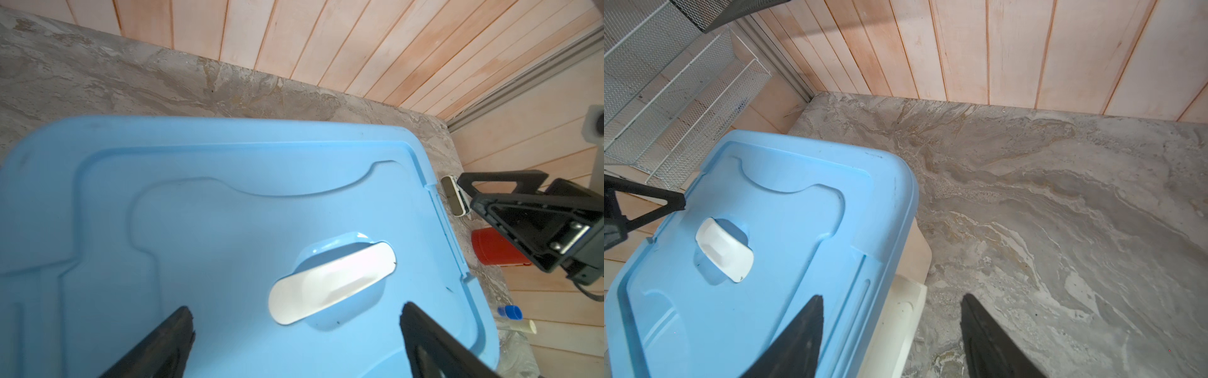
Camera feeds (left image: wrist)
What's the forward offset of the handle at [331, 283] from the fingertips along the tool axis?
Approximately 44 mm

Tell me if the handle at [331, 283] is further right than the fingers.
Yes

